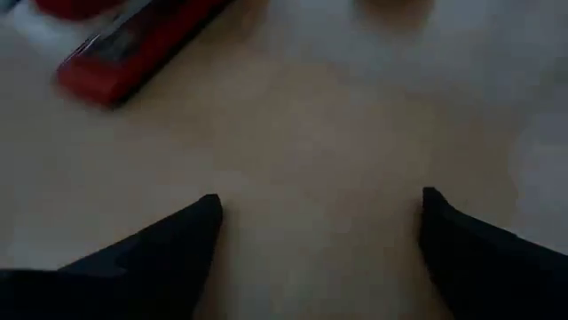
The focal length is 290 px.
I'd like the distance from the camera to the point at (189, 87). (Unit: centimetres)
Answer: 13.9 centimetres.
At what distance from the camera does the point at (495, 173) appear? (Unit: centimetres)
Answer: 10.9 centimetres.
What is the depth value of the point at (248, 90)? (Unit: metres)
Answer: 0.137 metres.
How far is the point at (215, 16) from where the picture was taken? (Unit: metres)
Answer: 0.166 metres.
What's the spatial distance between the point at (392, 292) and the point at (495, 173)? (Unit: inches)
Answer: 2.4 inches.
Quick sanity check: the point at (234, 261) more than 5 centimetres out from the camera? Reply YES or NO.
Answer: YES.
